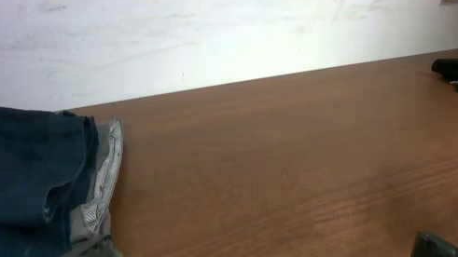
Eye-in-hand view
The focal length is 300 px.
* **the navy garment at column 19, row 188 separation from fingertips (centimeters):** 26
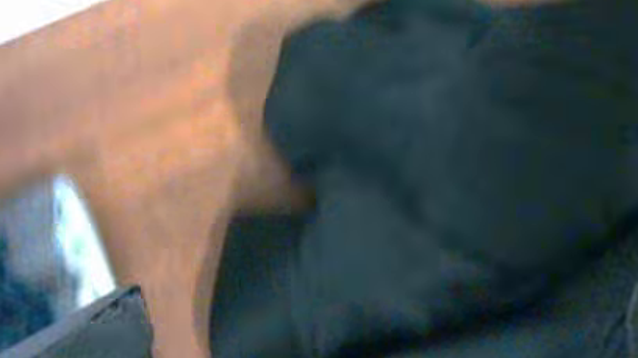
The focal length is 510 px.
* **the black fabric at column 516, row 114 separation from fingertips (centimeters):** 29
